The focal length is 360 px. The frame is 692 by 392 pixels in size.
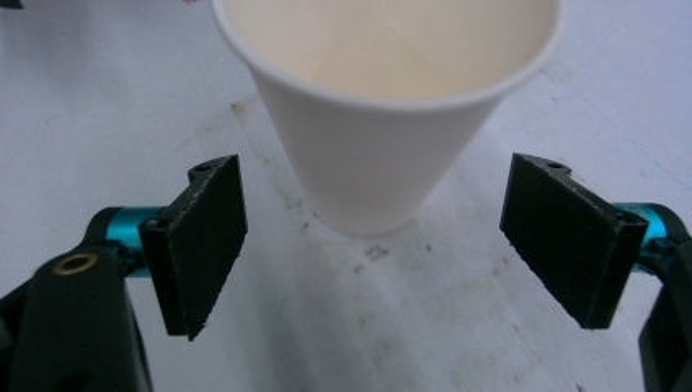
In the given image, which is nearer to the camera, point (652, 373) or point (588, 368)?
point (652, 373)

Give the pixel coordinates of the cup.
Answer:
[384,123]

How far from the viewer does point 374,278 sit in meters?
0.136

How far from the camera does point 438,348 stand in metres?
0.125

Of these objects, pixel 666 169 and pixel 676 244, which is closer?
pixel 676 244

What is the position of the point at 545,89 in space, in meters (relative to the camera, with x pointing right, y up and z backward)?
(0.104, 0.055, -0.183)

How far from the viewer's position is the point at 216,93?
17.8 cm

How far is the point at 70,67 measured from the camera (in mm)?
184

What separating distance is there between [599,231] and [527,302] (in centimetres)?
7.1

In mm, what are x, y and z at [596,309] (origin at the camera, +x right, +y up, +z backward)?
(54, -25, -76)

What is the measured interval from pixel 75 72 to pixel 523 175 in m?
0.215

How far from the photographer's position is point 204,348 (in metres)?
0.124

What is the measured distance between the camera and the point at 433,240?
5.65 inches

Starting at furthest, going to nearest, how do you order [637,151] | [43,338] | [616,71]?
[616,71], [637,151], [43,338]

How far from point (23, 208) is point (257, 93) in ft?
0.362

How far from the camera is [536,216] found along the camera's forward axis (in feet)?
0.298

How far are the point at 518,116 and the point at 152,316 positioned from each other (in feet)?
0.596

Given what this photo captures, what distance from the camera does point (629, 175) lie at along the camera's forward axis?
160 mm
